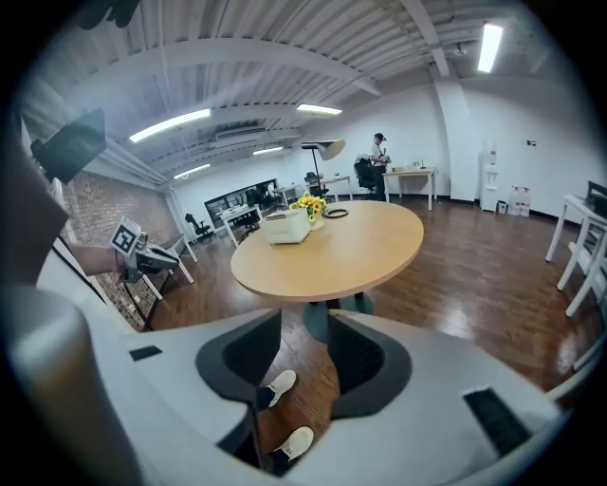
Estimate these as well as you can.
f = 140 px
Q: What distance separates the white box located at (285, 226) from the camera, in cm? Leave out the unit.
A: 57.3
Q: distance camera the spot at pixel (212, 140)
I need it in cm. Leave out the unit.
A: 325.1
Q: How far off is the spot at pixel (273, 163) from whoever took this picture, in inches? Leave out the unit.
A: 221.3
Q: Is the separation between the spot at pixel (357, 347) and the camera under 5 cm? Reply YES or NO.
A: NO
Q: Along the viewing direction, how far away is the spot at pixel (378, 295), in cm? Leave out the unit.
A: 109.1
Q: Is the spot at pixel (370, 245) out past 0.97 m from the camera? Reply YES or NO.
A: NO
